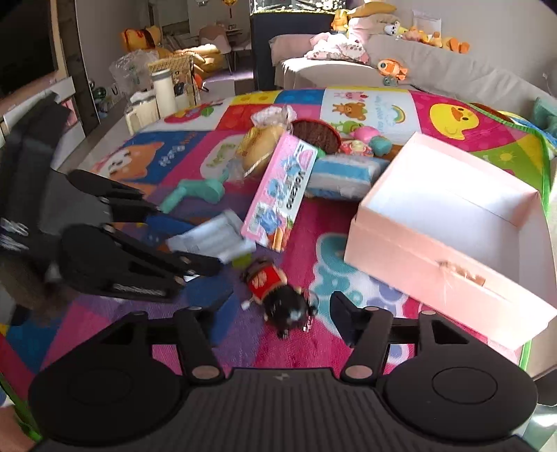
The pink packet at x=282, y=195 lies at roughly 250 millimetres from the camera.
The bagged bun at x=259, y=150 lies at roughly 262 millimetres from the camera.
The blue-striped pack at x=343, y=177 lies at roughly 232 millimetres from the camera.
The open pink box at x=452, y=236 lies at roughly 250 millimetres from the camera.
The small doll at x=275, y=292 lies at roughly 180 millimetres from the camera.
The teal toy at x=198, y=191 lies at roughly 293 millimetres from the camera.
